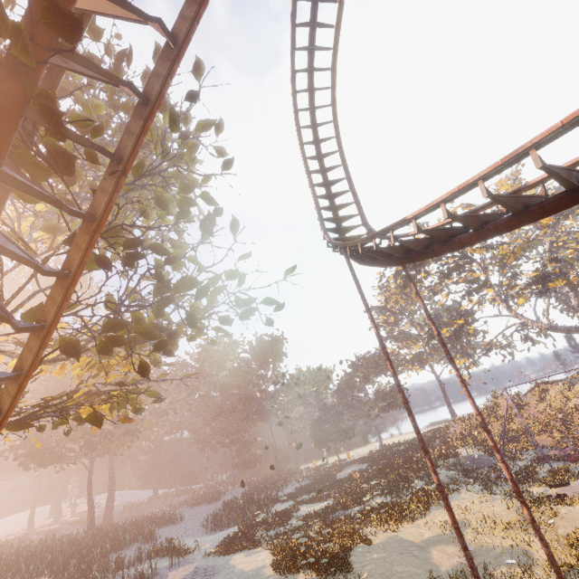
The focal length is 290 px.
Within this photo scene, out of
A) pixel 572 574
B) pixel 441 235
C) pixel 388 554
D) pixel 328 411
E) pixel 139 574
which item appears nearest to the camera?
pixel 441 235

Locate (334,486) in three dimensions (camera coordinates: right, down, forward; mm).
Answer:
(4841, 21272, 31297)

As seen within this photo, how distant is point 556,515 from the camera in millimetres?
14258

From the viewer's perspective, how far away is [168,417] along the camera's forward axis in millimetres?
56812

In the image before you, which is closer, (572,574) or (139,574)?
(572,574)

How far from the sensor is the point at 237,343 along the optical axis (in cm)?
7938

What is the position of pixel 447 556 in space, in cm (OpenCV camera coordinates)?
(711, 1203, 1303)

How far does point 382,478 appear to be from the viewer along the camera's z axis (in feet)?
98.0

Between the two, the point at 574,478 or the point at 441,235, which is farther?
the point at 574,478

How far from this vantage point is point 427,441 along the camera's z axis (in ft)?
148

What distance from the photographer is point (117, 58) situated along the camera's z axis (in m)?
8.16

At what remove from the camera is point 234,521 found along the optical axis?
32125 millimetres

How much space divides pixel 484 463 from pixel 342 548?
20.1 metres

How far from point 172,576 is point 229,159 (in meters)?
25.4

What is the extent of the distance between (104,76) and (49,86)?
1787mm

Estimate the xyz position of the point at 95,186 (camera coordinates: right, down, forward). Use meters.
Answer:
(-5.55, -2.93, 8.27)

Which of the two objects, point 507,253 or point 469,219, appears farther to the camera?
point 507,253

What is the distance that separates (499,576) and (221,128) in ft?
63.0

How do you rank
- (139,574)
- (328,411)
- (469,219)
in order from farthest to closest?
(328,411) > (139,574) > (469,219)

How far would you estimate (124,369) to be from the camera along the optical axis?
1225cm

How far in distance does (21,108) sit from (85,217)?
1.47 m

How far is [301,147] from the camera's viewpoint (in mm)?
16000

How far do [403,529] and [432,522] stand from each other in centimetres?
164
